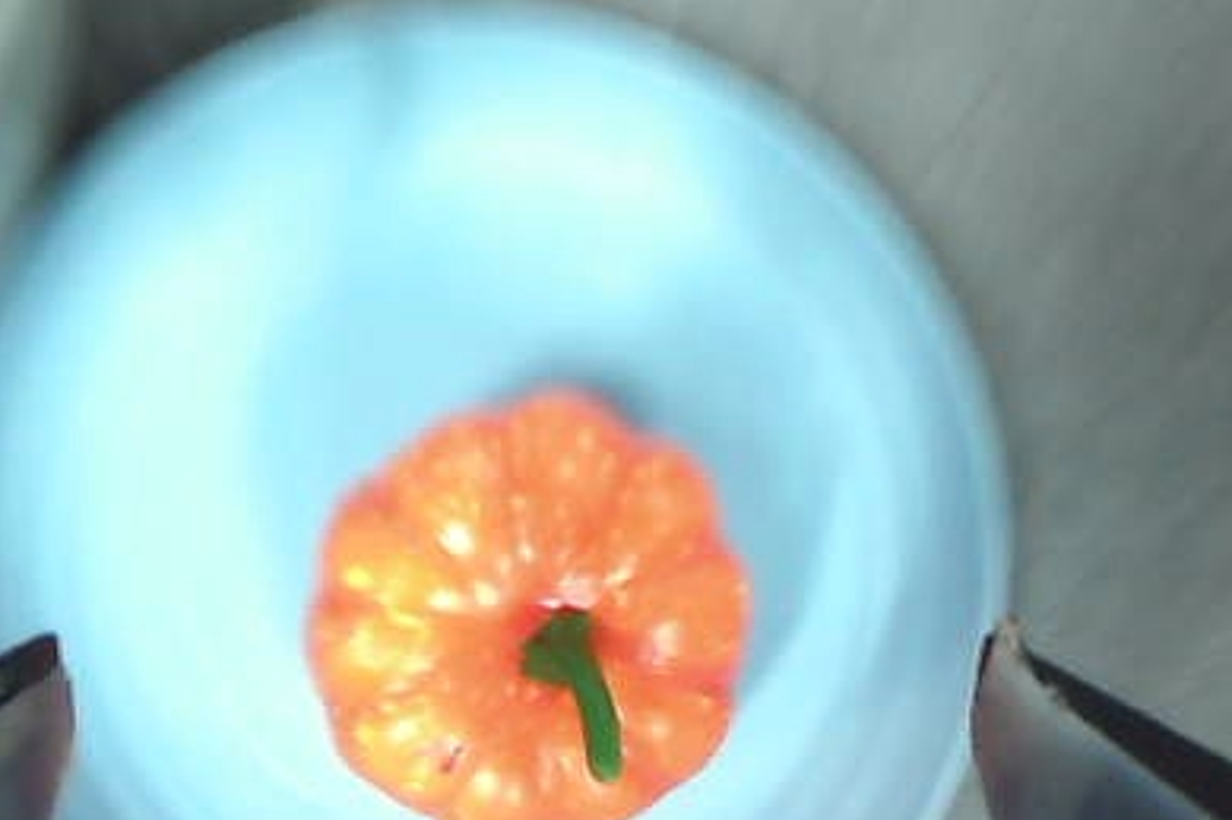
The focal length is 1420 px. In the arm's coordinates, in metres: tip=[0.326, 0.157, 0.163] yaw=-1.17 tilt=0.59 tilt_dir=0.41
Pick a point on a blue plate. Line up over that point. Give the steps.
Blue plate: pixel (397, 213)
Going straight down, the gripper lands at: (522, 690)
Gap right in the picture ≈ -0.027 m
Gap up in the picture ≈ 0.097 m
Picture right, in the arm's axes = (cos(yaw), sin(yaw)) = (cos(-1.17), sin(-1.17)) = (0.390, -0.921)
Picture up, in the arm's axes = (-sin(yaw), cos(yaw)) = (0.921, 0.390)
Move = gap right × picture right + gap up × picture up = -0.027 × (0.390, -0.921) + 0.097 × (0.921, 0.390) = (0.079, 0.063) m
Target = tip + move = (0.326, 0.157) + (0.079, 0.063) = (0.405, 0.220) m
Length of the move = √(0.079² + 0.063²) = 0.101 m
Lined up already (within 0.02 m)? 0.101 ≥ 0.02, so no
